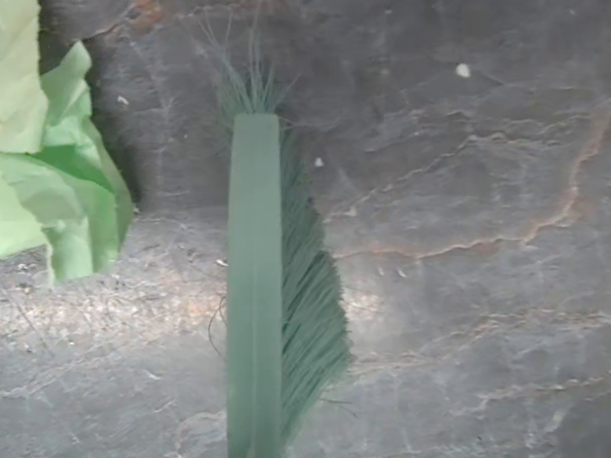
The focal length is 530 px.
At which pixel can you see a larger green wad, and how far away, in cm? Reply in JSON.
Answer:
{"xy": [16, 150], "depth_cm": 16.0}

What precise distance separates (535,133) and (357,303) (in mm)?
86

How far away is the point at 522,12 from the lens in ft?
0.619

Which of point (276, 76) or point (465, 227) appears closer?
point (276, 76)

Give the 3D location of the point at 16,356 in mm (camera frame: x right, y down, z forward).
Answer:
(-114, 47, 193)

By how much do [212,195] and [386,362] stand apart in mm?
93

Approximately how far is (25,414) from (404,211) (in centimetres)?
16.6

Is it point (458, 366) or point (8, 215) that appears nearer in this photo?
point (8, 215)

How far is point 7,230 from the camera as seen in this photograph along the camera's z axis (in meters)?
0.169

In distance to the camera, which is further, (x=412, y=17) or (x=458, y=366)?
(x=458, y=366)

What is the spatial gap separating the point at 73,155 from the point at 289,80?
7.7 cm

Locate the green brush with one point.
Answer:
(253,248)

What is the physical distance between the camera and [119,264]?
0.191 meters

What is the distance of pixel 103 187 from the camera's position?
6.52 inches

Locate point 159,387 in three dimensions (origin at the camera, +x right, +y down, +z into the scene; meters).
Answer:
(-0.059, 0.059, 0.203)

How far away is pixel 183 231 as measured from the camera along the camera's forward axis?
0.191 metres

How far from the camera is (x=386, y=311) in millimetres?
208

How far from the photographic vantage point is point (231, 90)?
0.182 metres

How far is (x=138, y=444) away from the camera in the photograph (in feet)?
0.682
